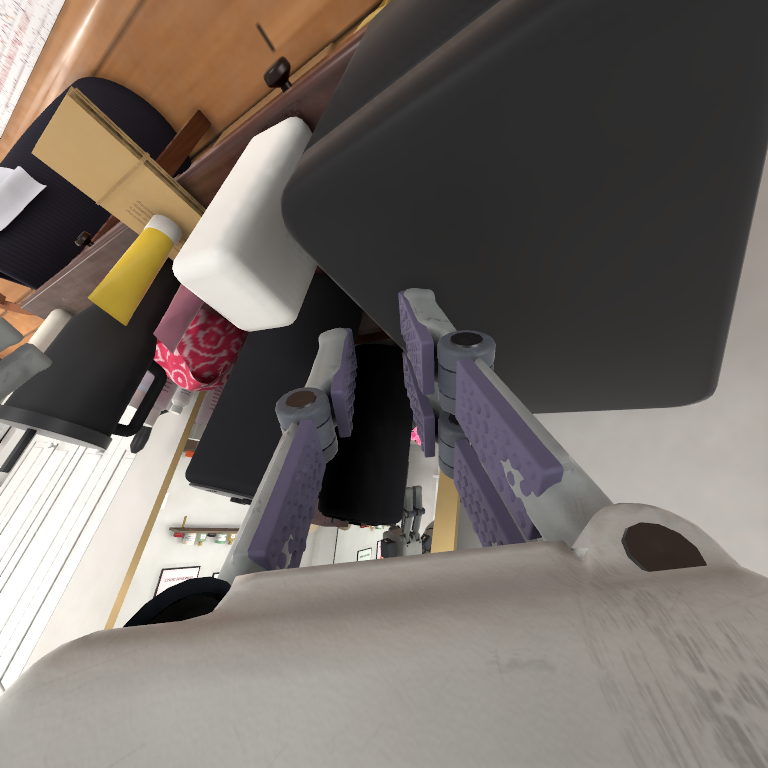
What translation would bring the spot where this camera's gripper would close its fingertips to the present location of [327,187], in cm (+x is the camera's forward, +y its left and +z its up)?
(0.0, 2.0, 6.7)

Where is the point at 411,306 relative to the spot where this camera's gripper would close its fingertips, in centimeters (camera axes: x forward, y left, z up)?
(-1.3, -1.1, 1.9)

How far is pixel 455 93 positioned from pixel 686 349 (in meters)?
0.161

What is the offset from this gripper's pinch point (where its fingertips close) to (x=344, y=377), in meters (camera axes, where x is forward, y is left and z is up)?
(-0.023, 0.011, -0.005)

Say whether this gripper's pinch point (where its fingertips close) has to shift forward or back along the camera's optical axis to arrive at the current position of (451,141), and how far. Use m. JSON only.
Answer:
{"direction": "back", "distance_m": 0.024}

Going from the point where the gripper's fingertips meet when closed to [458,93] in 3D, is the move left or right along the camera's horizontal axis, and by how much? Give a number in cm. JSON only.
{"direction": "right", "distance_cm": 2.2}

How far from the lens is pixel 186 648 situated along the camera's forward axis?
0.033 m

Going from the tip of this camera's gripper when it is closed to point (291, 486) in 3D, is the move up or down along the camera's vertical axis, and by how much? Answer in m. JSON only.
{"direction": "down", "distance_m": 0.029}

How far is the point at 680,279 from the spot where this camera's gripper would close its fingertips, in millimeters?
122

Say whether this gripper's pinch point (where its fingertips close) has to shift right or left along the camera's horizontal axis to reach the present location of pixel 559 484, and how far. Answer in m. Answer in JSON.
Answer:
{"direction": "right", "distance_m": 0.029}

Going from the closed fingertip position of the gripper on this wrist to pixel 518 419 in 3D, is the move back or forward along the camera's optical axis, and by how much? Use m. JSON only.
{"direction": "back", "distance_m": 0.068}

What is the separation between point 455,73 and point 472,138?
1.7 cm

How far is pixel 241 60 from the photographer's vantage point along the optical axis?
35.15 inches

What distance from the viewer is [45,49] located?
96.7cm

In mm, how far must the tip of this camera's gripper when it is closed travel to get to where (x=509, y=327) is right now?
87

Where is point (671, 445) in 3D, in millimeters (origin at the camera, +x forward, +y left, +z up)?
(339, -286, -61)

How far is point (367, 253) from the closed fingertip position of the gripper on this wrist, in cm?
5.8

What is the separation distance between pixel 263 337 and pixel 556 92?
0.345 metres

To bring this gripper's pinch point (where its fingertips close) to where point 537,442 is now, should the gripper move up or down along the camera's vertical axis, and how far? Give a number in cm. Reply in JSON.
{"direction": "down", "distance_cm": 1.7}

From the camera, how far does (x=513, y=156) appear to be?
4.21 inches
